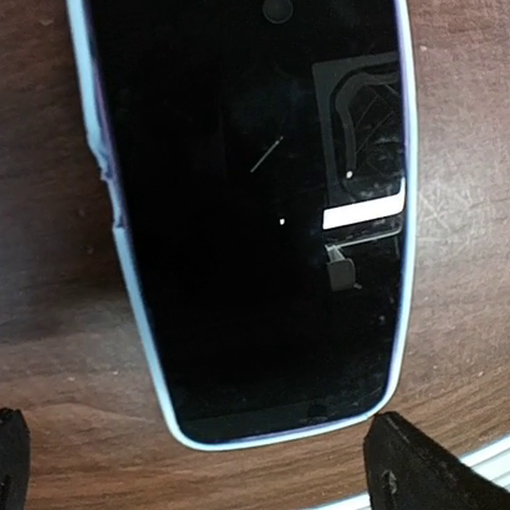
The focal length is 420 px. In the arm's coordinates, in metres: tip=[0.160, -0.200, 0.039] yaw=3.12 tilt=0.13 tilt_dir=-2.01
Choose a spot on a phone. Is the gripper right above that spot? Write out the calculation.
Phone: at (241, 42)
Going straight down, the gripper lands at: (194, 386)
Gap right in the picture ~ 0.010 m
Gap up in the picture ~ 0.090 m
Picture right, in the arm's axes = (cos(yaw), sin(yaw)) = (cos(3.12), sin(3.12)) = (-1.000, 0.022)
Picture up, in the arm's axes = (-sin(yaw), cos(yaw)) = (-0.022, -1.000)
Move = gap right * picture right + gap up * picture up = 0.010 * (-1.000, 0.022) + 0.090 * (-0.022, -1.000) = (-0.012, -0.090) m
Target = tip + move = (0.160, -0.200) + (-0.012, -0.090) = (0.148, -0.290) m
Distance to move = sqrt((-0.012)**2 + (-0.090)**2) = 0.091 m
Lined up (within 0.02 m)? 0.091 >= 0.02, so no
